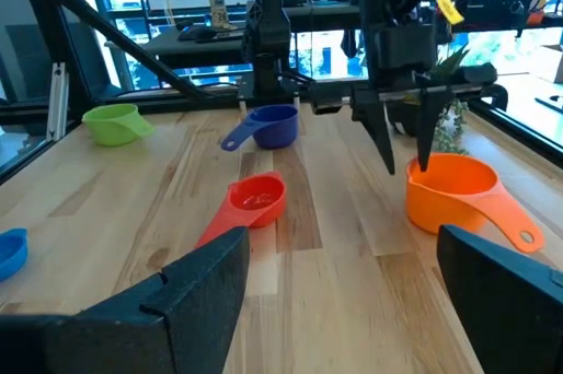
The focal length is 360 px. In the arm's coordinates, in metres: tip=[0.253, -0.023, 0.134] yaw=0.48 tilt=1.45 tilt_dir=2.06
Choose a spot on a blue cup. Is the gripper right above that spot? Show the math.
Blue cup: pixel (268, 124)
Spot straight below the gripper: below the picture
Error right in the picture ≈ -0.078 m
Error up in the picture ≈ 0.388 m
Picture right, in the arm's axes = (cos(yaw), sin(yaw)) = (cos(0.48), sin(0.48)) = (0.887, 0.462)
Picture up, in the arm's axes = (-sin(yaw), cos(yaw)) = (-0.462, 0.887)
Move = error right × picture right + error up × picture up = -0.078 × (0.887, 0.462) + 0.388 × (-0.462, 0.887) = (-0.248, 0.308) m
New position = tip + move = (0.253, -0.023) + (-0.248, 0.308) = (0.005, 0.285) m
Distance to move = √((-0.248)² + 0.308²) = 0.395 m
Lined up (within 0.02 m)? 0.395 ≥ 0.02, so no
